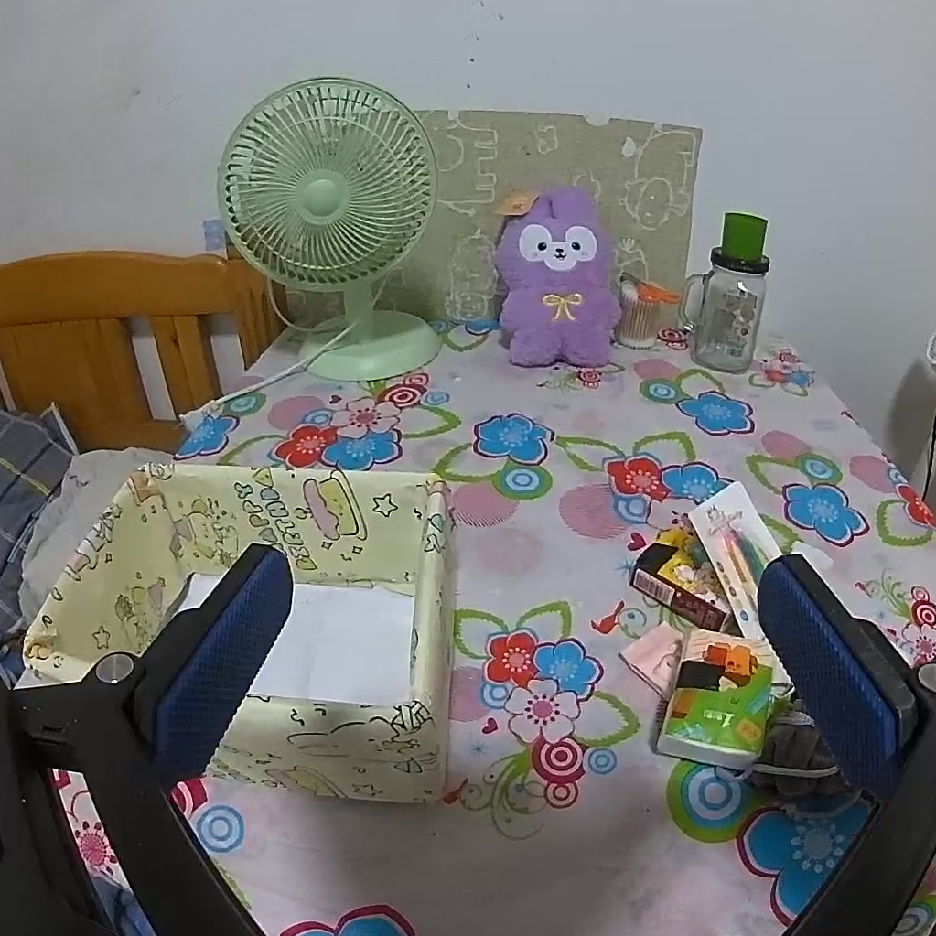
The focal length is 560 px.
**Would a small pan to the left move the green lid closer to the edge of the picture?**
Yes

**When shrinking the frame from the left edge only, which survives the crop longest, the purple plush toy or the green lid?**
The green lid

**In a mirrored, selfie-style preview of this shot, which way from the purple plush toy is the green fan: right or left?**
Right

